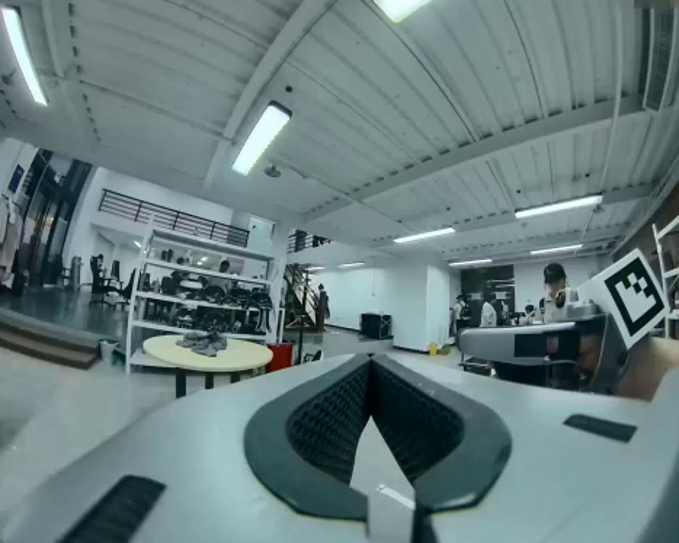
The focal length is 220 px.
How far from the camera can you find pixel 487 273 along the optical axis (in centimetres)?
545.8

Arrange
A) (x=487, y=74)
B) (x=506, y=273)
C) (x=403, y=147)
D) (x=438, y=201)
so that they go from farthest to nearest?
(x=506, y=273)
(x=438, y=201)
(x=403, y=147)
(x=487, y=74)

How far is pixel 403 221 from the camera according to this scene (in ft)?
13.495

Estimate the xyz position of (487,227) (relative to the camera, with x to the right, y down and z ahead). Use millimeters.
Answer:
(2672, -770, 3379)

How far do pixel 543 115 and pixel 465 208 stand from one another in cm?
208.8

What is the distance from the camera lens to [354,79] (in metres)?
1.362

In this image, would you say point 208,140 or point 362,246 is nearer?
point 208,140

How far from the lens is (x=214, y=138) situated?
2183mm

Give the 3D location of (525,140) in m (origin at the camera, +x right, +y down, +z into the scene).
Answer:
(1.697, -1.193, 1.380)

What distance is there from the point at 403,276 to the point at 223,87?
5.541 m

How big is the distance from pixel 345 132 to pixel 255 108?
935mm

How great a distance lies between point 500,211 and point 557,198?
3.166ft

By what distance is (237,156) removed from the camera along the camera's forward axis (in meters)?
1.971

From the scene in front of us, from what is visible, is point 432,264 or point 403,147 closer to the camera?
point 403,147

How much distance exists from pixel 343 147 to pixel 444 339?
570.0 cm

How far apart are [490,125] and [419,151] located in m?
0.806

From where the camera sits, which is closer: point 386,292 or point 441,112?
point 441,112

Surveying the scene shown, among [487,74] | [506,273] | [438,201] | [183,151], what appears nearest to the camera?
[487,74]

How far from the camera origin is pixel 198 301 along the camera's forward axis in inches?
107.09

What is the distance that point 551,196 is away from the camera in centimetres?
228.7

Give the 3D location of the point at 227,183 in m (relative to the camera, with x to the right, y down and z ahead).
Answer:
(-1.893, -1.424, 3.314)

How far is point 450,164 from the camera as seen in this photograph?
78.82 inches

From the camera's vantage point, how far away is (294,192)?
3466 mm
